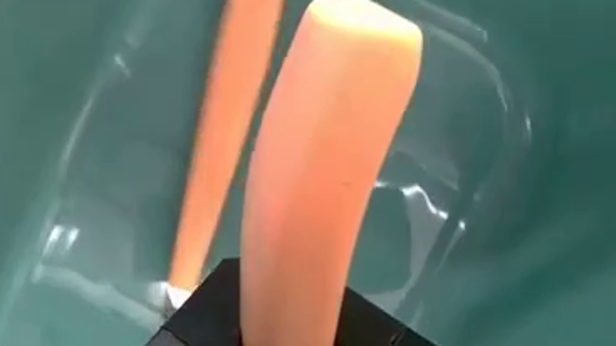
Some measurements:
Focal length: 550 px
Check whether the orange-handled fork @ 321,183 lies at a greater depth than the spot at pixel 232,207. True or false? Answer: False
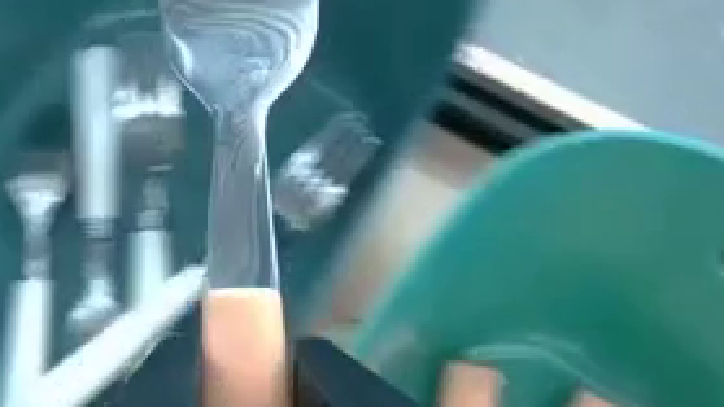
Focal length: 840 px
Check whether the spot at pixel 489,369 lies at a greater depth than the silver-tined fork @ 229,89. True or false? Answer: True
